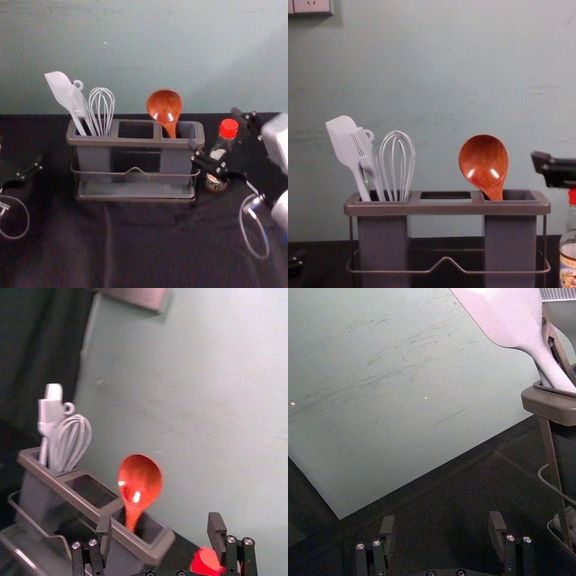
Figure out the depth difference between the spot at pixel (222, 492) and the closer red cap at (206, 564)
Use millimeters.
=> 548 mm
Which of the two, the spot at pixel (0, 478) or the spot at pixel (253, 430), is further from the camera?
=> the spot at pixel (253, 430)
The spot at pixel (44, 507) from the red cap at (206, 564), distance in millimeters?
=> 226 mm
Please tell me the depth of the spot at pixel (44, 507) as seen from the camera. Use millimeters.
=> 336 mm
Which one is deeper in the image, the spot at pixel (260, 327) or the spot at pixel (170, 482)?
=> the spot at pixel (170, 482)
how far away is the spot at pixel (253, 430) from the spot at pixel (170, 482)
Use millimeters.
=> 338 mm
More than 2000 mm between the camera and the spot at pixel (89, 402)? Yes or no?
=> no
